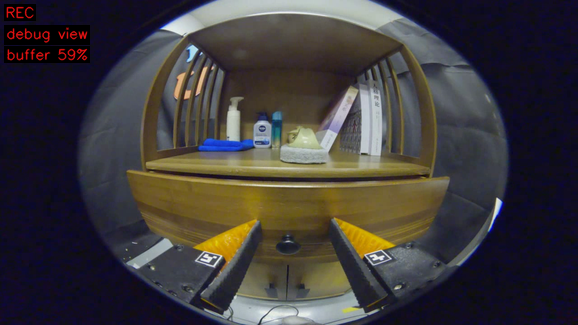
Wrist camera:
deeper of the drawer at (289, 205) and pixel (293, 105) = pixel (293, 105)
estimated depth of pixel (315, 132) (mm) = 528
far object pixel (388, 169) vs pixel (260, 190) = pixel (388, 169)
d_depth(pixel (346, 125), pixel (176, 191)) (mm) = 339
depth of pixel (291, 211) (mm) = 144
